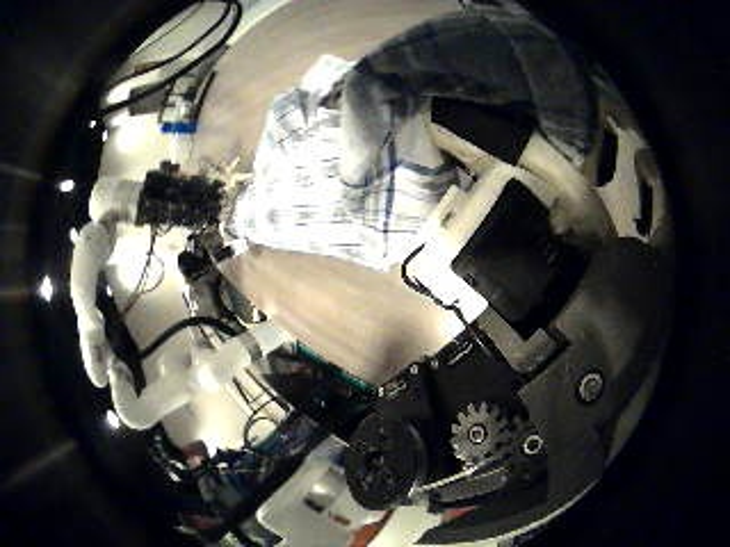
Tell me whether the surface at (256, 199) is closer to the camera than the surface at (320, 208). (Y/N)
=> N
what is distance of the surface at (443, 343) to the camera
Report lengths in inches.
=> 8.1
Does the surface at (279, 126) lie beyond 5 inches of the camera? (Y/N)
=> Y
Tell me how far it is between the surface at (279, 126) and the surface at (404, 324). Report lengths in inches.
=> 14.1
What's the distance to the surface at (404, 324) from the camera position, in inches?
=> 8.9
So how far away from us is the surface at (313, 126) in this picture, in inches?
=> 7.3
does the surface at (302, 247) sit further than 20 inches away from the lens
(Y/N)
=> N
